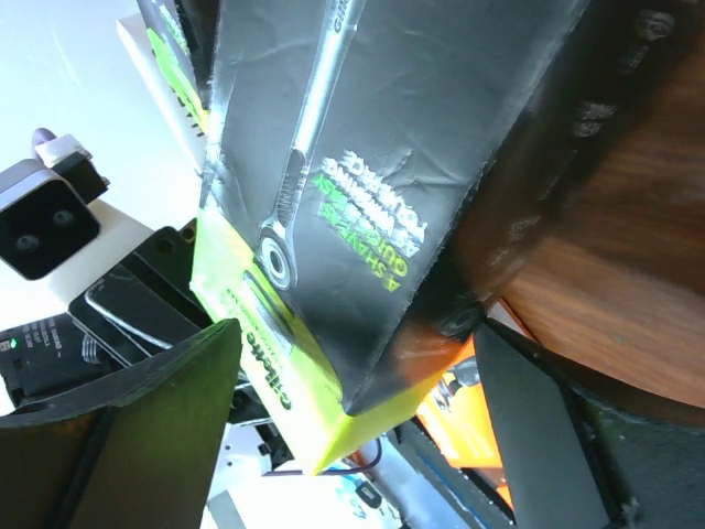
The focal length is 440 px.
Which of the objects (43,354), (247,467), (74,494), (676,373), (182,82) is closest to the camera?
(74,494)

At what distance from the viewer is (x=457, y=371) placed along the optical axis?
0.827 ft

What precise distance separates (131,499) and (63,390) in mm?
227

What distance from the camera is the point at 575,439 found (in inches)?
3.01

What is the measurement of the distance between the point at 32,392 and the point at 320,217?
239 millimetres

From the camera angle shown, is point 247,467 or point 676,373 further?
point 247,467

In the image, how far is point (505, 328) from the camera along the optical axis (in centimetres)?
12.6

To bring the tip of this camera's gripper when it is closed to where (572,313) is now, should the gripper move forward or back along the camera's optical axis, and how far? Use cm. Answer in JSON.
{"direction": "forward", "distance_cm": 2.8}

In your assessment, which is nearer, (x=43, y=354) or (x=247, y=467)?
(x=43, y=354)

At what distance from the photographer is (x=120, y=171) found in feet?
1.982

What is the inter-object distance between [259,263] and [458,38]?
0.090m

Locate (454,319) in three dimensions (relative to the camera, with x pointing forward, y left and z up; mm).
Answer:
(120, -26, -13)

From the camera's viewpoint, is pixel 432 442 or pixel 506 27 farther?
pixel 432 442

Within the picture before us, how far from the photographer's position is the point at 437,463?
46.2 centimetres

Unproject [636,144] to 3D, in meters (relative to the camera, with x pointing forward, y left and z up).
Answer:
(0.120, -0.077, 0.036)

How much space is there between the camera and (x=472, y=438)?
281 mm

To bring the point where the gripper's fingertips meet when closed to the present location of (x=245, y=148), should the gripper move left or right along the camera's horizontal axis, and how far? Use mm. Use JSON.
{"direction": "left", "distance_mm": 33}

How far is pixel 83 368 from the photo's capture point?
0.258m

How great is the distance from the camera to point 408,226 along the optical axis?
90 mm

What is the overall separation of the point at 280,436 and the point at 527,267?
41.9 cm

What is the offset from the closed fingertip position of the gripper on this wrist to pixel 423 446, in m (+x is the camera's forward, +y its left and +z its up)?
(0.326, -0.070, -0.175)

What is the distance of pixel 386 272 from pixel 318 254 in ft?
0.077

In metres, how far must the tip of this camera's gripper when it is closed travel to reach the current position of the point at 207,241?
0.065

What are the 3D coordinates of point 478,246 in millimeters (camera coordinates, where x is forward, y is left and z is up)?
(96, -26, 6)

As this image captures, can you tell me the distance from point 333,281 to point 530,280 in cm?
11.1

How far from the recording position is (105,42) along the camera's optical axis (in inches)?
21.16

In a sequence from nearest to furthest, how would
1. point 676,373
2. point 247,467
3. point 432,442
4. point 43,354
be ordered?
1. point 676,373
2. point 43,354
3. point 432,442
4. point 247,467
